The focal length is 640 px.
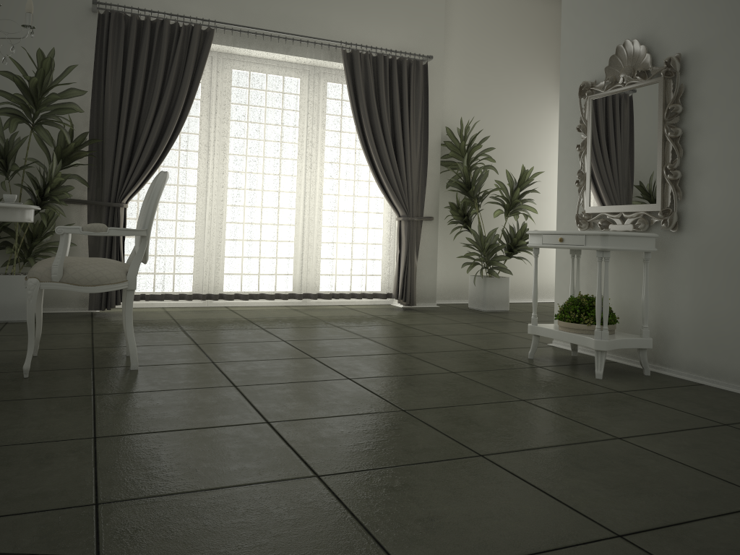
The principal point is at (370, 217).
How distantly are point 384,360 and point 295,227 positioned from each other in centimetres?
274

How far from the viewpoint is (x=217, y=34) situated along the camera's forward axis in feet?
19.5

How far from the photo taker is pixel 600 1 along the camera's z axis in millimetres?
4291

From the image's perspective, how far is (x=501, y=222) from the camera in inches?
301

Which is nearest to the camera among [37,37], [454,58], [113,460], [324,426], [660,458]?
[113,460]

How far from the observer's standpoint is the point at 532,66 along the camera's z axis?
310 inches

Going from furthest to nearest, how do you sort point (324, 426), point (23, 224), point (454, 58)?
point (454, 58) → point (23, 224) → point (324, 426)

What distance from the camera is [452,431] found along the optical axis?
2421 millimetres

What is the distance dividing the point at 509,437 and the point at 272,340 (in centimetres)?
231

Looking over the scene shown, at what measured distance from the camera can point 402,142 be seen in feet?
21.3

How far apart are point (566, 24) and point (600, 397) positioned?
274cm

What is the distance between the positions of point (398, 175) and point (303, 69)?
4.62 ft

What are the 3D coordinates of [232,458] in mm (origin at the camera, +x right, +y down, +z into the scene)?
(-444, 778, 2056)

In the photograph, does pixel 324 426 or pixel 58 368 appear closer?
pixel 324 426

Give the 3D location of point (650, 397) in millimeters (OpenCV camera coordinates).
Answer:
(1356, 871, 3089)

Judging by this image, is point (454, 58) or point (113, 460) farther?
point (454, 58)

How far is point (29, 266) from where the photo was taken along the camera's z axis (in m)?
5.11

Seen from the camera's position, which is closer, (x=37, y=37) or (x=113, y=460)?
(x=113, y=460)

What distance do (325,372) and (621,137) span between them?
2.32 metres

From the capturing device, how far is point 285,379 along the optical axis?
10.5 feet

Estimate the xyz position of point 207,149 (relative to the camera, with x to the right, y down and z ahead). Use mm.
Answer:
(-1519, -627, 5945)

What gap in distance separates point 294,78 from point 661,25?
3476 mm

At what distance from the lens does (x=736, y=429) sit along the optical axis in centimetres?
258
